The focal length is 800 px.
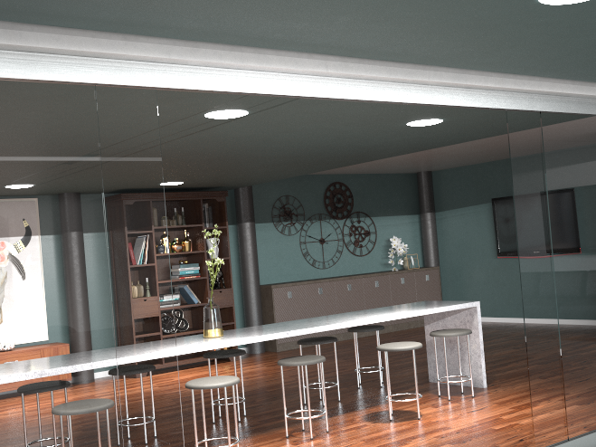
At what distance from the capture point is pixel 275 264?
10357mm

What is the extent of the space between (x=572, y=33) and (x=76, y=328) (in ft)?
7.43

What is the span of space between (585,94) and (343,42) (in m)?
1.94

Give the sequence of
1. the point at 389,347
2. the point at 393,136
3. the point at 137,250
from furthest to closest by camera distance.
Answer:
the point at 393,136, the point at 389,347, the point at 137,250

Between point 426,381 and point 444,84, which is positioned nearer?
point 444,84

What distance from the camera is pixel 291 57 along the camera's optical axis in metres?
3.26

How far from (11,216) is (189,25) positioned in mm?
874

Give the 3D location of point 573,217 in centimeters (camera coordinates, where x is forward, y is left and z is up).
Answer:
(447, -154, 3)

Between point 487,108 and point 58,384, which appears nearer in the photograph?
point 58,384

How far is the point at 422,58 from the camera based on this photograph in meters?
3.54

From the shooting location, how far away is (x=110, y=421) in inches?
110

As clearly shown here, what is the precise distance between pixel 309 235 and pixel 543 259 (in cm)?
653

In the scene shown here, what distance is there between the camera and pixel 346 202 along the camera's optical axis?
438 inches

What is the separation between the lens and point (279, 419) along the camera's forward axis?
589 cm

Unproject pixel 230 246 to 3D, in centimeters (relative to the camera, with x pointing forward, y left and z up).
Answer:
(998, 84, -29)

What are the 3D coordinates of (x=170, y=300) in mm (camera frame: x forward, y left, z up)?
(2967, 471, -286)

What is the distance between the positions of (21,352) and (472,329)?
4537 mm

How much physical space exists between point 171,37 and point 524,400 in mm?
4124

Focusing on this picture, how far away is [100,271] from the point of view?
2.81m

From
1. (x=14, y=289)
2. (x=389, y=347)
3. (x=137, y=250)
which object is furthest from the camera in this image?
(x=389, y=347)

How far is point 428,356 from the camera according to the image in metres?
6.91

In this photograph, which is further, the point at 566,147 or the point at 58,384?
the point at 566,147

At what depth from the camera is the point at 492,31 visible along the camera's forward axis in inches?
124
